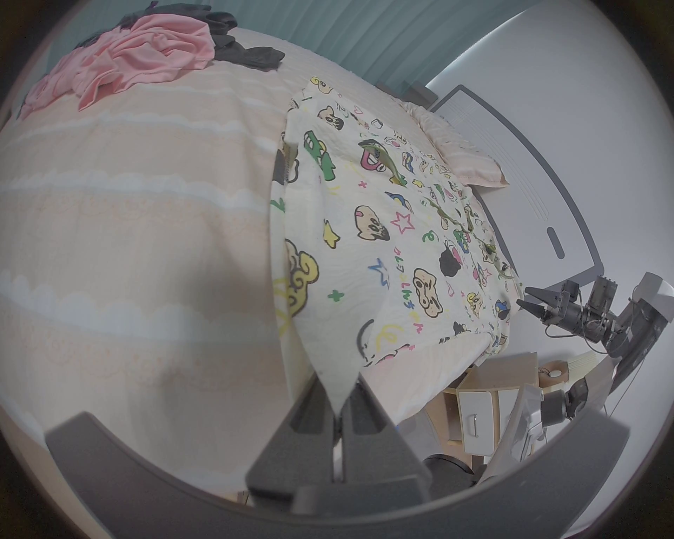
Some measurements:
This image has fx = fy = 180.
**Question:** Checking: how far is the surface at (349,185) from my camera right now?
**Answer:** The depth is 15.5 centimetres.

**Question:** From the camera, how far is the surface at (420,384)?
**Answer:** It's 12.7 centimetres away.

**Question:** Which object has the greater depth, the surface at (471,274) or the surface at (411,253)?
**Answer:** The surface at (471,274) is the farther one.

**Question:** Is the camera closer to the surface at (314,204) than to the surface at (484,347)? Answer yes or no.
**Answer:** yes

**Question:** Need depth of the surface at (467,316) from the camera.
**Answer:** 20.3 centimetres, roughly.

**Question:** Estimate the real-world distance between the surface at (420,384) and the surface at (484,347).
**Answer:** About 21.5 centimetres, straight-line.

**Question:** Roughly how far is the surface at (467,316) from the surface at (471,274) in the actual scene?
**Answer:** Just about 11.0 centimetres.

